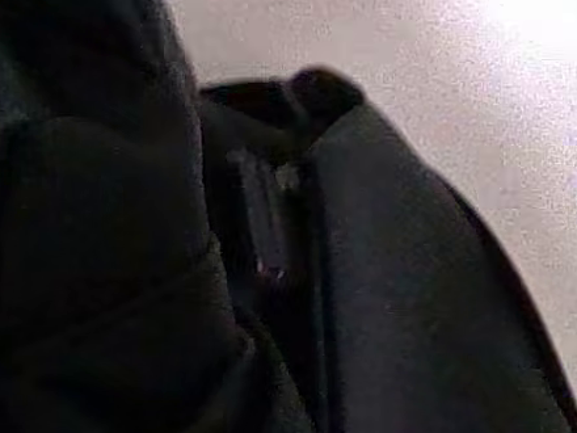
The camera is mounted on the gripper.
Q1. Guess how far the spot at pixel (565, 217) is from the lens.
A1. The z-distance from the camera to the spot at pixel (565, 217) is 0.439 metres.

Q2. Is it more than 1 metre from the camera to the spot at pixel (477, 21)? Reply YES or NO.
A2. NO.

Q3. The spot at pixel (293, 16) is how far from the camera?
A3. Seen from the camera, the spot at pixel (293, 16) lies at a depth of 0.439 metres.

Q4. How far is the spot at pixel (523, 184) from where the picture was taken?
A4. The estimated depth of the spot at pixel (523, 184) from the camera is 0.442 metres.

